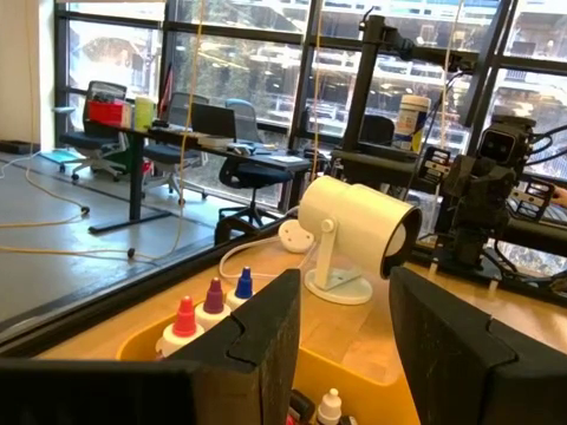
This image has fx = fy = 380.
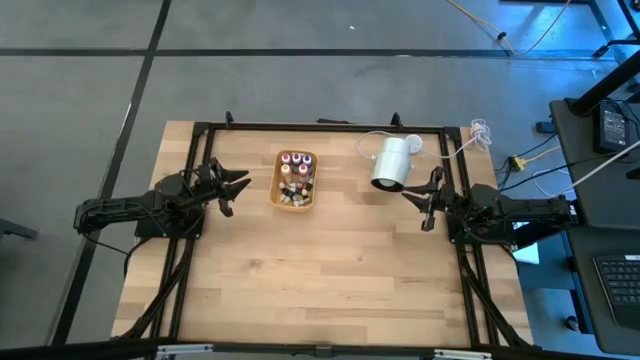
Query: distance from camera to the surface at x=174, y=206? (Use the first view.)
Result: 147.2 in.
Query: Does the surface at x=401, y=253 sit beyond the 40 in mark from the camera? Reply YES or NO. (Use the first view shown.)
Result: NO.
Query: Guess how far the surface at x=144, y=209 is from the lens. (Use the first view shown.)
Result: 138.9 in.
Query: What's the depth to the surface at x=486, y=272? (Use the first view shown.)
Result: 27.5 in.
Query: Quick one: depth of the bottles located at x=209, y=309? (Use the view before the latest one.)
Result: 11.4 in.
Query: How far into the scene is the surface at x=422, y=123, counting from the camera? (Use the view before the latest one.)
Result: 57.1 in.
